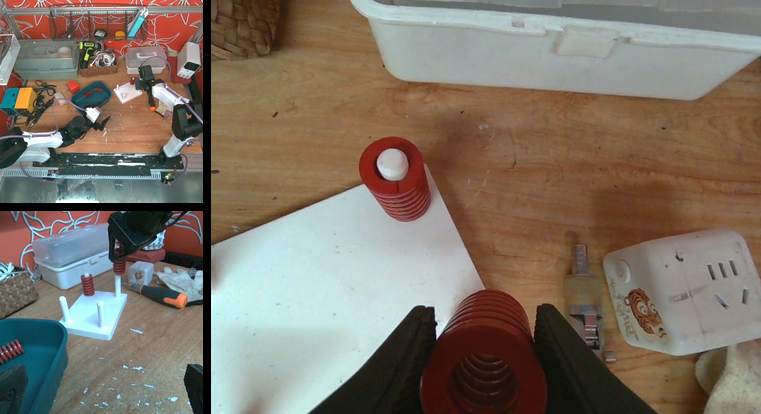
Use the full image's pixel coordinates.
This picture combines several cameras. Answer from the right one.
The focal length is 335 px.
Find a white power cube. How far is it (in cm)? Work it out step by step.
Position in the image: (684, 289)
Edges: (673, 235), (699, 352)
Size in pixels = √((699 - 673)² + (352 - 235)²) = 120 px
Real size ≈ 5.7 cm
Depth = focal length × real size / size in pixels = 335 × 5.7 / 120 = 15.9 cm
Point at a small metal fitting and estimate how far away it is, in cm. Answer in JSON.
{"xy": [582, 294], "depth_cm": 19.5}
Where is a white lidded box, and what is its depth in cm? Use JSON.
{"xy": [571, 52], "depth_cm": 20.2}
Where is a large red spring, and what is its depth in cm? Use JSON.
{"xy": [486, 363], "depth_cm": 9.8}
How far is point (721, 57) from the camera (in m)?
0.209
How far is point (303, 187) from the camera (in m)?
0.216
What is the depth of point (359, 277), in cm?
19.1
